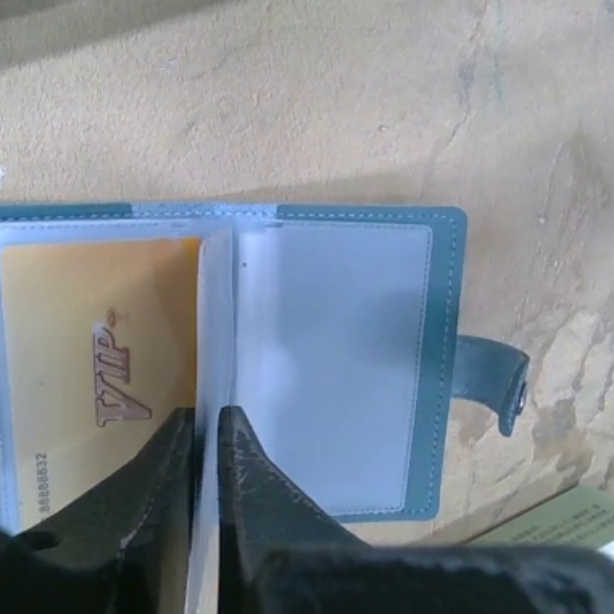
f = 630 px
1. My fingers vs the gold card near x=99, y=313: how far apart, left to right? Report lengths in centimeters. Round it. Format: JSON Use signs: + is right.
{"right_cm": -3}
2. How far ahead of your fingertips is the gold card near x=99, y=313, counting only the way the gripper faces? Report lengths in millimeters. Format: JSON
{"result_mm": 30}
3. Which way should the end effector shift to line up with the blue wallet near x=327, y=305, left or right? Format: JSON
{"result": "right"}
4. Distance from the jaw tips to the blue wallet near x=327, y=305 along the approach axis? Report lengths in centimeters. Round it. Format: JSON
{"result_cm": 5}
